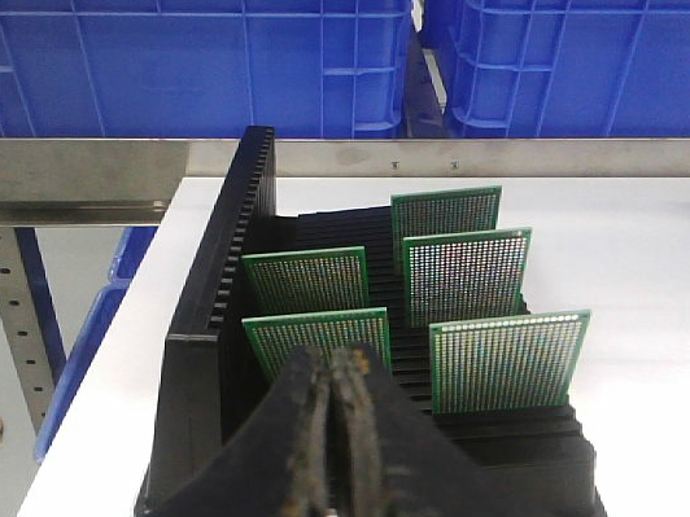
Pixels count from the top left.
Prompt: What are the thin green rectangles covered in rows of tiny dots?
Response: They look like perforated prototyping circuit boards.

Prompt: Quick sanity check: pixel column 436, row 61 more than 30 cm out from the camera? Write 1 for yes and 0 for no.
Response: 1

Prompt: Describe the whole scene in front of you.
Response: A black rack with slots sits on a white work surface and holds five thin green boards covered in grids of small pale dots. Behind it, a metal rail runs across the view, with large blue plastic bins beyond. The blurred dark tips of my gripper reach in from the bottom of the picture.

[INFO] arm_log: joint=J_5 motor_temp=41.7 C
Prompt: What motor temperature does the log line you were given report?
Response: The log line reports a motor temperature of 41.7 C.

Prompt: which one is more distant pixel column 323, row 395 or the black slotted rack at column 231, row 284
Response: black slotted rack at column 231, row 284

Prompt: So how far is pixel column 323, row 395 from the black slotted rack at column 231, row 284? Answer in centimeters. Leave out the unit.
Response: 17.6

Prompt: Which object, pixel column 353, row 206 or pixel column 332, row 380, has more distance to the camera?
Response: pixel column 353, row 206

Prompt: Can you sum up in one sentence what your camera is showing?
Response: Several green circuit boards stand in a black slotted rack on a white table, with blue plastic bins behind it and a blurry dark gripper in the foreground.

